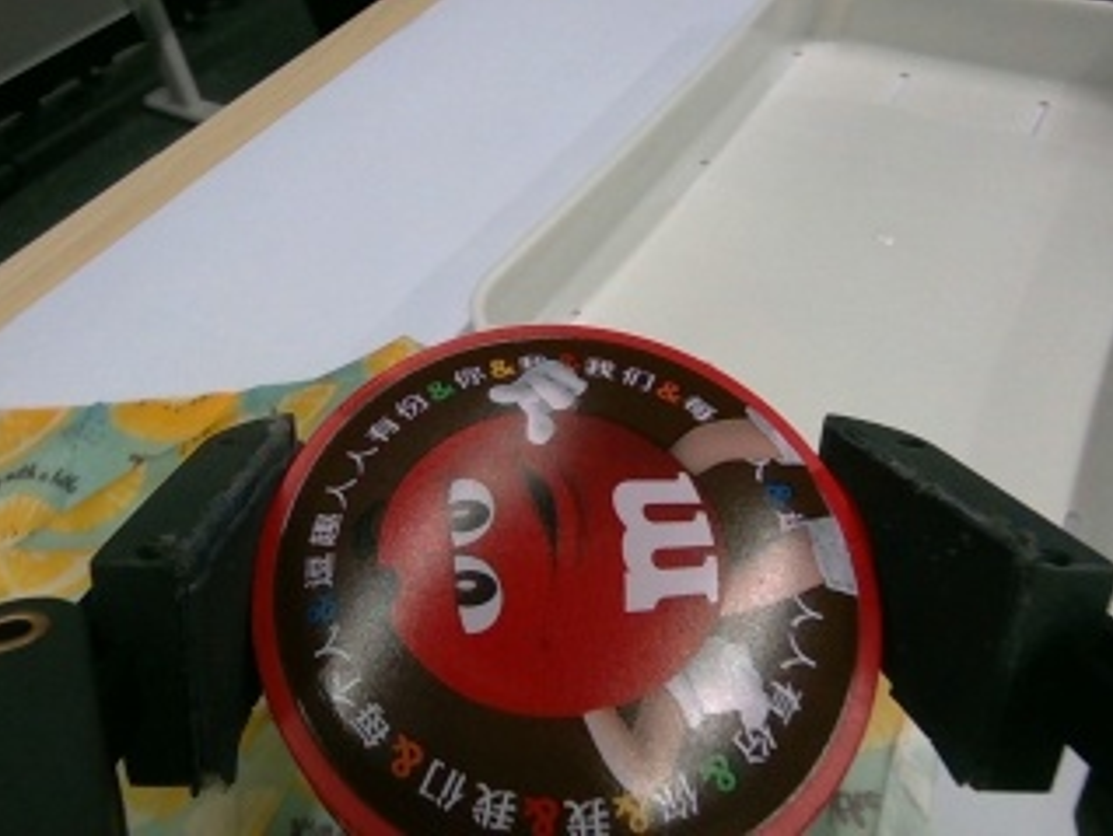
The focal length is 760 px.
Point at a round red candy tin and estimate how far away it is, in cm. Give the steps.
Pixel: (565, 606)
Edges: (260, 580), (869, 580)
Apparent span = 869 - 260 = 609 px
Physical span ≈ 6.2 cm
Distance from the camera = focal length × physical span / apparent span = 760 × 6.2 / 609 = 7.7 cm
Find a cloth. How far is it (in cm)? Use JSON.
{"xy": [43, 473], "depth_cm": 25.4}
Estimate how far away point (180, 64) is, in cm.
168.1
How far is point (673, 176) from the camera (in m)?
0.347
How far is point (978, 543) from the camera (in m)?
0.072
